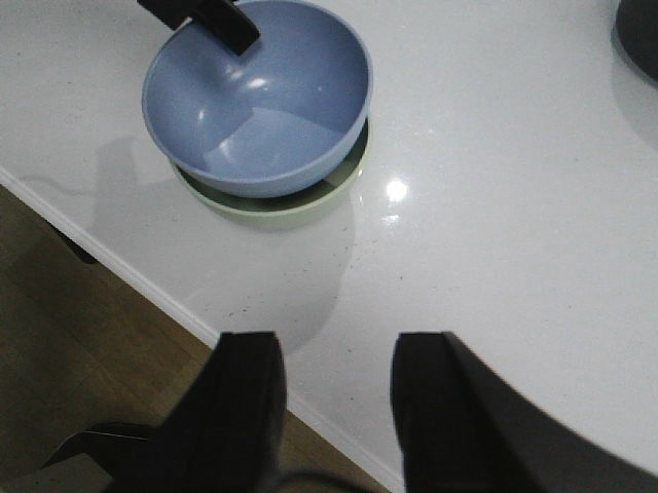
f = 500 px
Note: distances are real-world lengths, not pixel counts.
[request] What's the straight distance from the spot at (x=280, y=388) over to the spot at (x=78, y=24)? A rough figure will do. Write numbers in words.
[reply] forty-seven centimetres
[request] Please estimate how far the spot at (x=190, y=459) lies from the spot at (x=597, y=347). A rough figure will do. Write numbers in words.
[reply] thirty-two centimetres
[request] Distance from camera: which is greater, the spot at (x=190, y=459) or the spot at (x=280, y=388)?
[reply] the spot at (x=280, y=388)
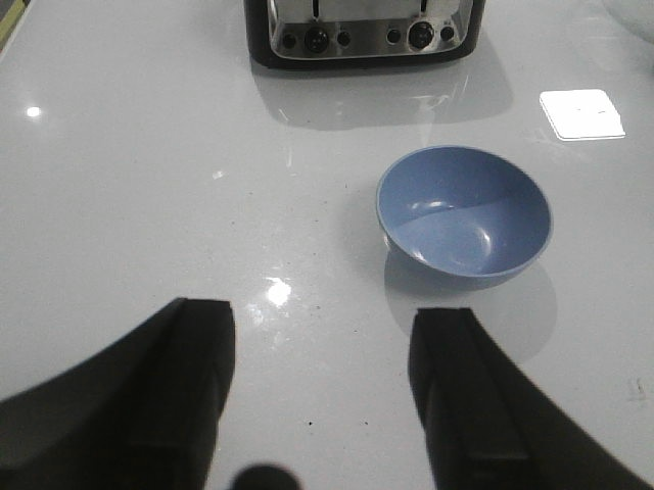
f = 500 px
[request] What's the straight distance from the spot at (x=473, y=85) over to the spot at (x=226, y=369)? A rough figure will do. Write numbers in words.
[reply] fifty-four centimetres
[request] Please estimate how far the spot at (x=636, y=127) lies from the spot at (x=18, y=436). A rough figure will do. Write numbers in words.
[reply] sixty centimetres
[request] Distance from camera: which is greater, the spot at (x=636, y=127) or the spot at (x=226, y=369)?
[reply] the spot at (x=636, y=127)
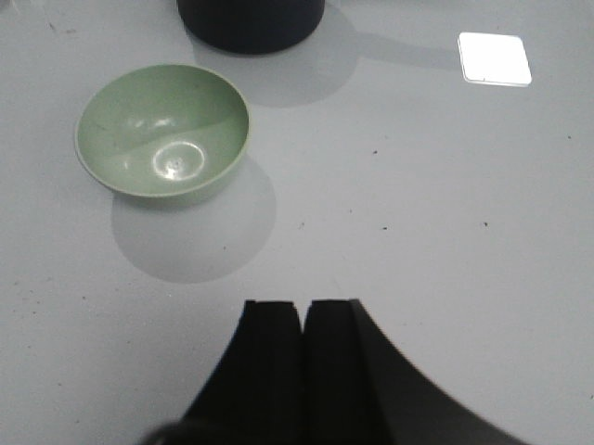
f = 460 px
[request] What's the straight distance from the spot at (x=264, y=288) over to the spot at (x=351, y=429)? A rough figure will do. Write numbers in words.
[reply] twenty-nine centimetres
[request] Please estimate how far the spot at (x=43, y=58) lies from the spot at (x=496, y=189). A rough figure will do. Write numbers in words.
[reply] forty-six centimetres
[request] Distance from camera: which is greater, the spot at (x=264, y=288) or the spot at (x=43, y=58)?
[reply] the spot at (x=43, y=58)
